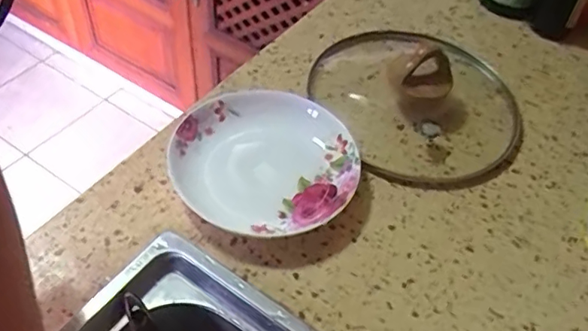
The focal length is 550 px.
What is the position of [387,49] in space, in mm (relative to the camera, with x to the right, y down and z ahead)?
(127, -157, 742)

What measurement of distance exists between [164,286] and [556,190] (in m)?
0.44

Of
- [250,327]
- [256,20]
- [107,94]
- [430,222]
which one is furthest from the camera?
[107,94]

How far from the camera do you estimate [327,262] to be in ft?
1.77

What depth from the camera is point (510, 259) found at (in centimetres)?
55.7

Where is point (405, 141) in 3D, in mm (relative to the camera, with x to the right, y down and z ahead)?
(134, -29, 657)

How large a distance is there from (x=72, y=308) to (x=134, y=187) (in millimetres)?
139

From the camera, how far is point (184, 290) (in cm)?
52.2

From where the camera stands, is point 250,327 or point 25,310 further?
point 250,327

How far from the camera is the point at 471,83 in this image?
0.74 metres

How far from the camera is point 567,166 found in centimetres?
64.9

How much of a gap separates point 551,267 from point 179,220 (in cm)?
38.0

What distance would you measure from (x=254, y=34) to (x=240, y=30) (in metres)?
0.04

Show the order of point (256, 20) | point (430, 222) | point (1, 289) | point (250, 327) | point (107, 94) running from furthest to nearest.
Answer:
point (107, 94) → point (256, 20) → point (430, 222) → point (250, 327) → point (1, 289)

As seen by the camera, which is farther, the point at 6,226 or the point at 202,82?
the point at 202,82

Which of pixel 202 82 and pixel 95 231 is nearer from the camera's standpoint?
pixel 95 231

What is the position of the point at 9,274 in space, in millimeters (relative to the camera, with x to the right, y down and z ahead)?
(-186, 71, 359)

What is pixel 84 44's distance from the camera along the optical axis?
5.534 ft

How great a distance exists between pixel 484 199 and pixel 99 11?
51.87 inches

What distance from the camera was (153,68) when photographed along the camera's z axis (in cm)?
157.2

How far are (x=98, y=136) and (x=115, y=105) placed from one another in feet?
0.40

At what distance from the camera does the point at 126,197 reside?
1.859 feet

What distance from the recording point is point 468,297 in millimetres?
526
